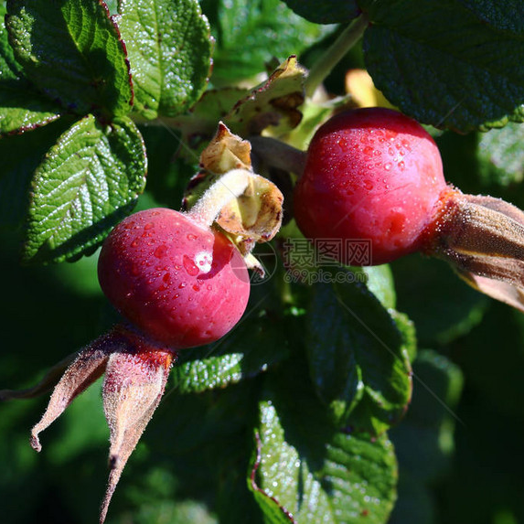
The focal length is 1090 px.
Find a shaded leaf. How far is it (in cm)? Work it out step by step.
Location: (358, 357)
Edges: (334, 274), (381, 432)
Span in pixels = √((381 − 334)² + (432 − 274)²) = 165 px
Real span ≈ 2.8 cm
Depth = focal length × real span ÷ span in pixels = 1090 × 2.8 ÷ 165 = 18.5 cm
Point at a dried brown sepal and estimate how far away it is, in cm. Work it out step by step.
Location: (118, 390)
Edges: (39, 449), (147, 339)
Span in pixels = √((147 − 39)² + (449 − 339)²) = 154 px
Real span ≈ 2.1 cm
Depth = focal length × real span ÷ span in pixels = 1090 × 2.1 ÷ 154 = 14.9 cm
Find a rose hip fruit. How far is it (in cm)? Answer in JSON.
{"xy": [431, 218], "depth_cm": 16.0}
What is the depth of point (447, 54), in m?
0.17
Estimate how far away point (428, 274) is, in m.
0.27
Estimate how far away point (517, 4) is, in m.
0.16
